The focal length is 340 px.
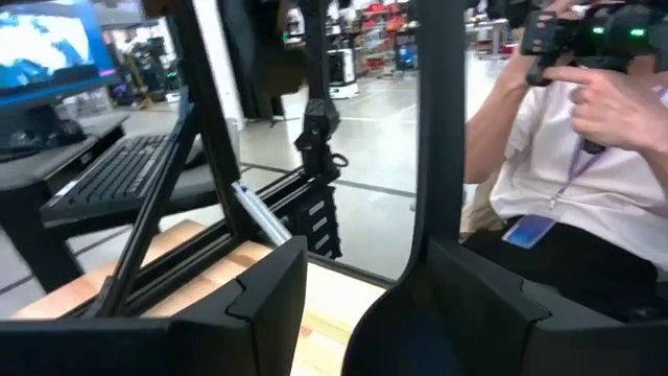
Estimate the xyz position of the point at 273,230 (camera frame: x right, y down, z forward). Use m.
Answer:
(-0.098, 0.061, 0.528)

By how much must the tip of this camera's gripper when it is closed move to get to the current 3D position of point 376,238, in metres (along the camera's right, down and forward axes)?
(0.221, 0.259, 1.881)

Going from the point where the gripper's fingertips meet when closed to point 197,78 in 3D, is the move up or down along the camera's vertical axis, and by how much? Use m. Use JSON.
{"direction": "up", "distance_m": 0.166}

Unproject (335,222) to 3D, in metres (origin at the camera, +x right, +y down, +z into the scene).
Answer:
(-0.003, 0.071, 0.760)

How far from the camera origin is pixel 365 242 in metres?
1.96

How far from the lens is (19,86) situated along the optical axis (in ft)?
2.22

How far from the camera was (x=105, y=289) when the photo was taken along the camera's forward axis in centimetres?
40.8

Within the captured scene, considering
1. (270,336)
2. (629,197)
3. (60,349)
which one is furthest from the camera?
(629,197)

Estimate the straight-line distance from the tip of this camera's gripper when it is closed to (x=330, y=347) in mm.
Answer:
292

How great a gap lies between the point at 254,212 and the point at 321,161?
0.756ft

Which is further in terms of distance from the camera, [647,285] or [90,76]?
[90,76]

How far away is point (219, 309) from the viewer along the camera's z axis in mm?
61

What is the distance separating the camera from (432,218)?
111 millimetres

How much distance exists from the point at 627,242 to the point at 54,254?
107.1 centimetres

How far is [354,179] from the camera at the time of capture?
2.74 meters

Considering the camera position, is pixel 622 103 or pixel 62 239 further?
pixel 62 239

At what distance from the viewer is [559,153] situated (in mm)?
722

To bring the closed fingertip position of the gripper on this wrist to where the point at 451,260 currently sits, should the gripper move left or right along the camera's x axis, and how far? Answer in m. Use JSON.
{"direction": "right", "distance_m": 0.019}

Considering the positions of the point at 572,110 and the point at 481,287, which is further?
the point at 572,110

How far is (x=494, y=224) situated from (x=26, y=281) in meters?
2.42

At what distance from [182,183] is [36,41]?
48.9cm

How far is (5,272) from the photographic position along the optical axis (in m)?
1.99

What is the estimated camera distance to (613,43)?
41.9cm

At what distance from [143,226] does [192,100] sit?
0.577ft

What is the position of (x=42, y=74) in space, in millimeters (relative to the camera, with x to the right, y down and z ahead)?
(-654, -258, 742)

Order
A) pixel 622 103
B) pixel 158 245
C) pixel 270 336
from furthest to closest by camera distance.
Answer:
pixel 158 245 → pixel 622 103 → pixel 270 336
